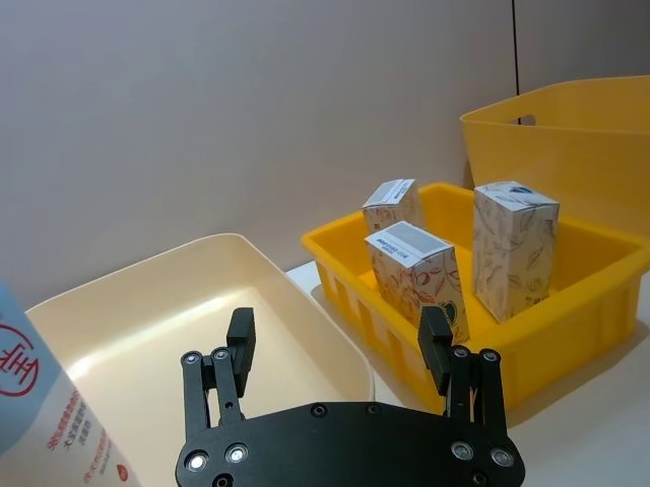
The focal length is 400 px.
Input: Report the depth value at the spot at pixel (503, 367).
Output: Roughly 23.4 cm
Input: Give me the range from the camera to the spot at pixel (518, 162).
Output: Roughly 44.3 cm
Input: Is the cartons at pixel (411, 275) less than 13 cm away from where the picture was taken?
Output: No
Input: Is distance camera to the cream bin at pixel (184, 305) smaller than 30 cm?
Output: No
